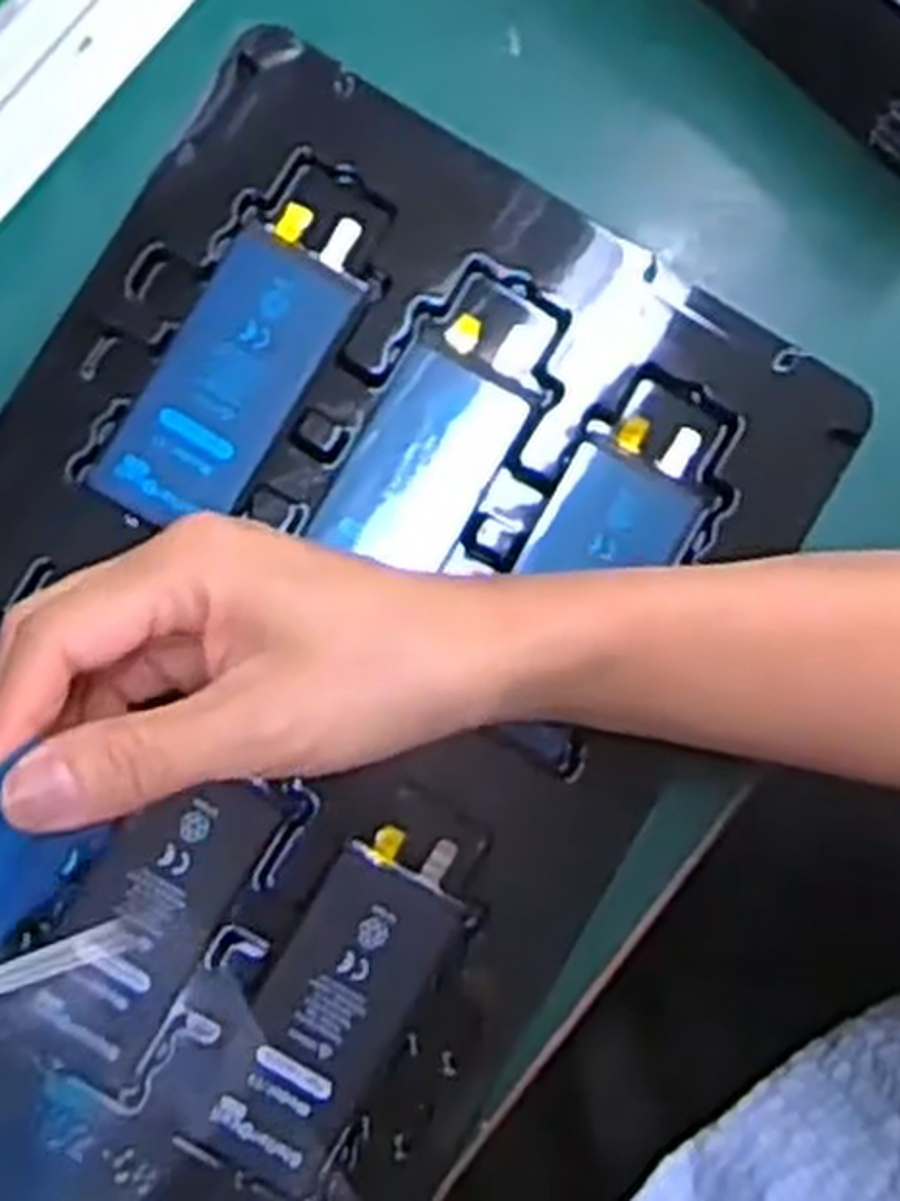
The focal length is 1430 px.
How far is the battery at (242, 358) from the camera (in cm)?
44.1
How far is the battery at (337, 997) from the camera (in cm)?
42.8
